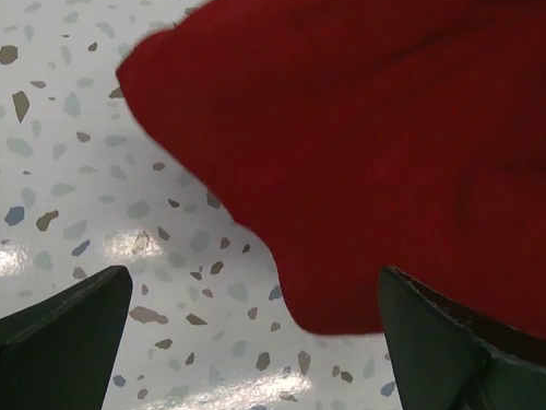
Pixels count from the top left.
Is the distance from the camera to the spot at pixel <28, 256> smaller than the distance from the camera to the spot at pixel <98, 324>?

No.

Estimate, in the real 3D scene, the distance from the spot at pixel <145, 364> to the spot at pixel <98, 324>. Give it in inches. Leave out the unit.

9.4

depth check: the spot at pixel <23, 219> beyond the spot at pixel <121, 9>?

No.

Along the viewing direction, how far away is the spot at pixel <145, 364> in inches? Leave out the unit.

13.2

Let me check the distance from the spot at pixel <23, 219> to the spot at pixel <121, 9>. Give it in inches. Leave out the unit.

8.3

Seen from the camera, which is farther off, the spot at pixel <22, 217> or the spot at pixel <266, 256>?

spot at pixel <266, 256>

